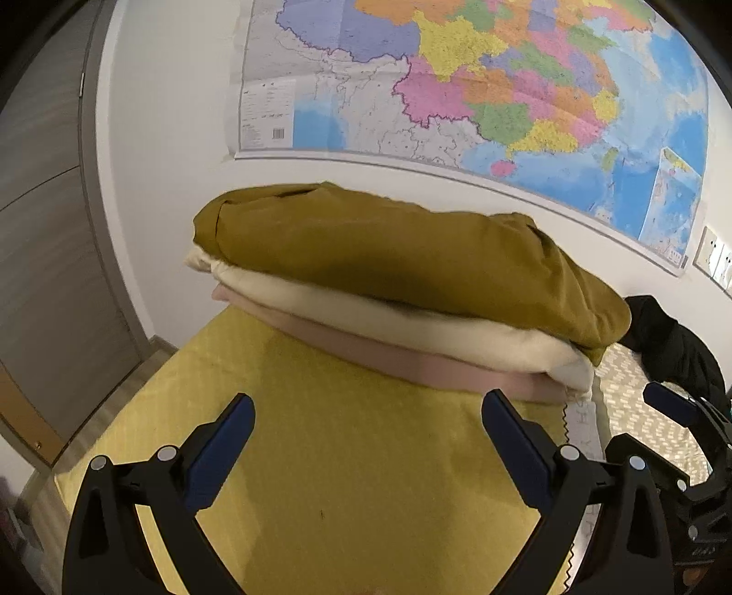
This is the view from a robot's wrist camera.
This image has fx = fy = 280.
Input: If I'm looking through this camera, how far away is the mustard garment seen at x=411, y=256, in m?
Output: 0.210
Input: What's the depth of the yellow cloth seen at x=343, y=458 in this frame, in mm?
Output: 186
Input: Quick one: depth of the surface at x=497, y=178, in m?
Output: 0.365
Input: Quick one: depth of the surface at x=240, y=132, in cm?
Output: 44.4
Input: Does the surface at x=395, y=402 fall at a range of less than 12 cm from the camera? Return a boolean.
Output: False
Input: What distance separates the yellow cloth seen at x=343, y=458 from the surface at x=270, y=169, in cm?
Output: 51.3
